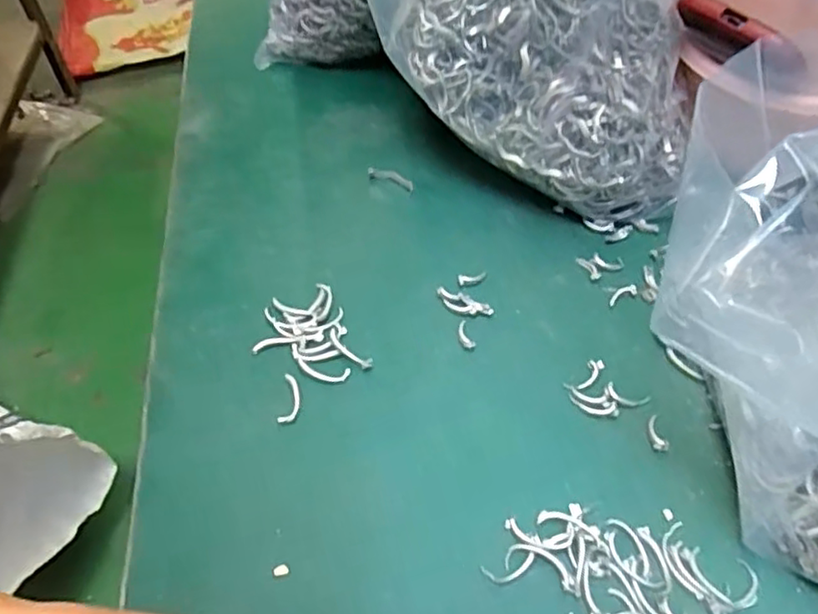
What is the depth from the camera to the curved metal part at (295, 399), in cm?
35.1
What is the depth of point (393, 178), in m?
0.46
